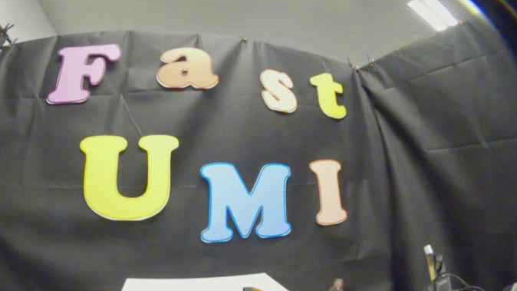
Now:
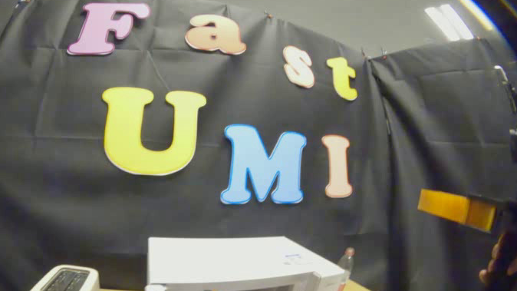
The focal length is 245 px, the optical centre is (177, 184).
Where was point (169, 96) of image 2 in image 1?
[142, 141]
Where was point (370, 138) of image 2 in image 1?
[364, 156]
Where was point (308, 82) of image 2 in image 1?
[290, 106]
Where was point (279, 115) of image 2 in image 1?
[259, 147]
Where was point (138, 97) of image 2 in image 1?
[112, 145]
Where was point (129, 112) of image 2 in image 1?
[105, 161]
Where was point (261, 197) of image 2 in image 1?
[244, 233]
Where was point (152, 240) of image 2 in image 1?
[128, 282]
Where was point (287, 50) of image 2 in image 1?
[264, 75]
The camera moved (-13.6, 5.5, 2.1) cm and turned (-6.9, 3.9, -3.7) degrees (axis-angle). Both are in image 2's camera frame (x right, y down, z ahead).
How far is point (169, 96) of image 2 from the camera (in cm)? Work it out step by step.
In image 1: (142, 141)
Lens distortion: too large to triangulate
Estimated depth: about 80.0 cm
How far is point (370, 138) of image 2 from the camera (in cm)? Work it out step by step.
In image 1: (364, 156)
Lens distortion: too large to triangulate
Estimated depth: about 96.7 cm
